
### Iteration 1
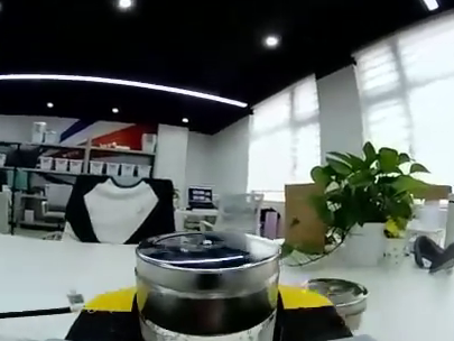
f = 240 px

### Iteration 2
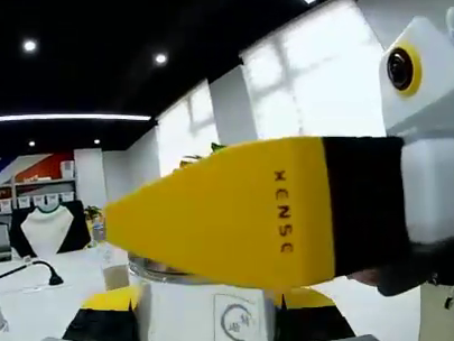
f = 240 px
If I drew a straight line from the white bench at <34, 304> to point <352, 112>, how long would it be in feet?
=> 8.2 ft
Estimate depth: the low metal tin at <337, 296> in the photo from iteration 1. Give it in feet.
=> 0.4 ft
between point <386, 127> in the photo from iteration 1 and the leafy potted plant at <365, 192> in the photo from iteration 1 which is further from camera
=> point <386, 127> in the photo from iteration 1
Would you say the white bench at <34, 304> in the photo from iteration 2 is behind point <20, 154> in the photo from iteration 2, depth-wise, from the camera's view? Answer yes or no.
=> no
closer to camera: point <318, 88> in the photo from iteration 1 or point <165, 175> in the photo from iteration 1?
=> point <318, 88> in the photo from iteration 1
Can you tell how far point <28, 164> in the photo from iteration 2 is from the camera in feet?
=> 12.5 ft
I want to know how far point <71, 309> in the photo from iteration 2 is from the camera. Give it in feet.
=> 0.9 ft
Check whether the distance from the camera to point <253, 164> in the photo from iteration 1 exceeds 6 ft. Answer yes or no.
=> yes
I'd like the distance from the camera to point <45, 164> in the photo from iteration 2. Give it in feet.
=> 13.4 ft
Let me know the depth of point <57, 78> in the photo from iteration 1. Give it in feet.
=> 8.8 ft
